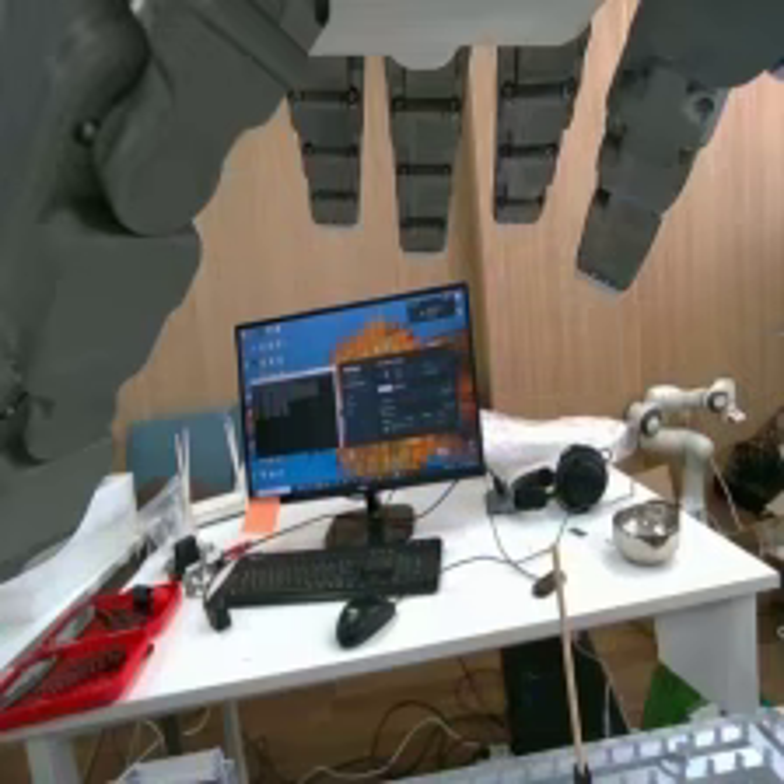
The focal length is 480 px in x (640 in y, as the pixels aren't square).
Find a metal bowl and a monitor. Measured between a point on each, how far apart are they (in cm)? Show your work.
Metal bowl: at (649, 533), depth ≈ 81.6 cm
Monitor: at (369, 397), depth ≈ 108.9 cm
Difference in the image plane ≈ 52.4 cm
Depth difference = 108.9 - 81.6 = 27.3 cm
Total distance = √(difference in the image plane² + depth difference²) = √(52.4² + 27.3²) = 59.1 cm
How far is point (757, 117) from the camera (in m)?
2.702
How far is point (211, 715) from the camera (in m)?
1.808
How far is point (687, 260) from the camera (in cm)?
271.7
